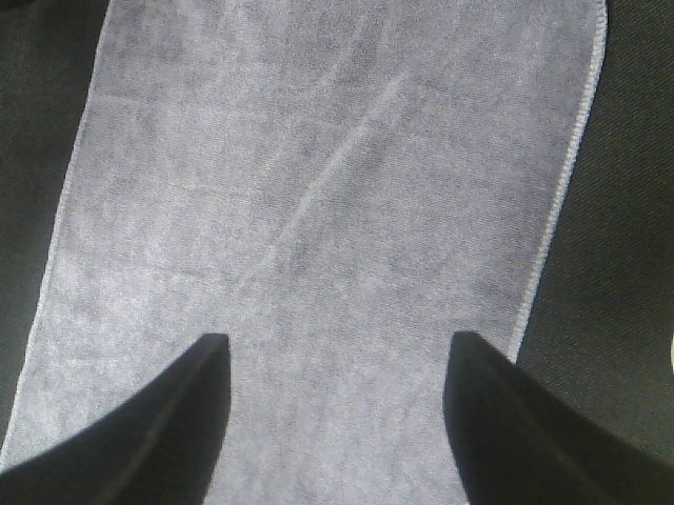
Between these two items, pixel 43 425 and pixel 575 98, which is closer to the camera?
pixel 575 98

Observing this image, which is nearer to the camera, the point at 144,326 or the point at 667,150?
the point at 667,150

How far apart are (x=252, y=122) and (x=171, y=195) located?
0.07m

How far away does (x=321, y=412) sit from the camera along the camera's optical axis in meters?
0.31

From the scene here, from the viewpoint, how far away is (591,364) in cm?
27.6

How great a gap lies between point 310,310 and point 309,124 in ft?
0.37

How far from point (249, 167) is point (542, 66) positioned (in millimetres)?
176

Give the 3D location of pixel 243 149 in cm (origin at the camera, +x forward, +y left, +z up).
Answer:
(32.6, 5.8, 5.2)

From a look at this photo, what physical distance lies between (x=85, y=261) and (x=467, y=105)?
10.35 inches

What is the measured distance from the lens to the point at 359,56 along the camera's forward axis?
30.7cm

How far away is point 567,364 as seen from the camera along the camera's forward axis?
0.28m

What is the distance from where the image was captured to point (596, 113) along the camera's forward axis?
27.8 cm

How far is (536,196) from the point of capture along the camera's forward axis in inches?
11.18

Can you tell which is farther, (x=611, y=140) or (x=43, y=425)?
(x=43, y=425)

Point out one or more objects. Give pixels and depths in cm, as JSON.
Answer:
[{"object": "towel", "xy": [326, 209], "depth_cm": 31.4}]

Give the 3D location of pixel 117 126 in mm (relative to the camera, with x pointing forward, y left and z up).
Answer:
(349, 145, 71)

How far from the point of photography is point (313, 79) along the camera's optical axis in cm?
31.4

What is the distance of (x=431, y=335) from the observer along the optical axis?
29.7cm
